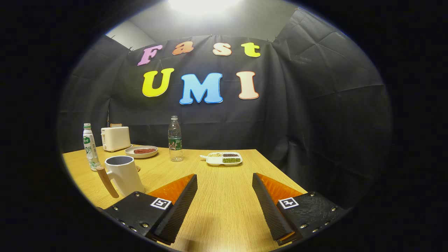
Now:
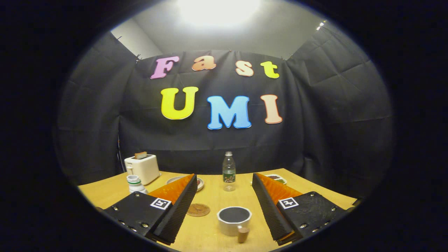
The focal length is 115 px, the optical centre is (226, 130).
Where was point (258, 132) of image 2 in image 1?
[230, 108]
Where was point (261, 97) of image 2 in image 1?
[237, 74]
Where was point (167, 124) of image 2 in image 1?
[147, 102]
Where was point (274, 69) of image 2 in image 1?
[256, 49]
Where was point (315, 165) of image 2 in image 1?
[300, 152]
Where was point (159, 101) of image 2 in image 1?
[141, 83]
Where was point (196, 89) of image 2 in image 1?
[172, 69]
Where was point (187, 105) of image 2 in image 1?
[163, 83]
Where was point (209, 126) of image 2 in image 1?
[181, 102]
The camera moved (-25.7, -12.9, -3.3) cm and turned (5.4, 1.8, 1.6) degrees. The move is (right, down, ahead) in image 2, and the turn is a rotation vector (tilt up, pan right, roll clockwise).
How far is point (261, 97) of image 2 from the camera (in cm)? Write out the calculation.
Same point in image 1: (237, 74)
Lens distortion: too large to triangulate
Depth: about 90.8 cm
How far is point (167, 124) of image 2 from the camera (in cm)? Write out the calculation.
Same point in image 1: (147, 102)
Lens distortion: too large to triangulate
Depth: about 80.9 cm
